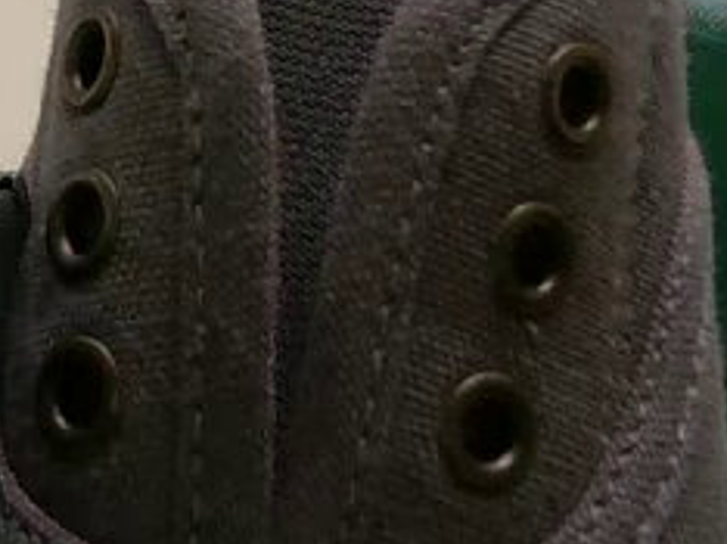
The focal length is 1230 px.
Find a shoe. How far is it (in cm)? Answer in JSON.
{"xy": [355, 542], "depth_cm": 8.4}
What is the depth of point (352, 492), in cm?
8.4
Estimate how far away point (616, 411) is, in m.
0.09
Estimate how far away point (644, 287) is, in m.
0.09
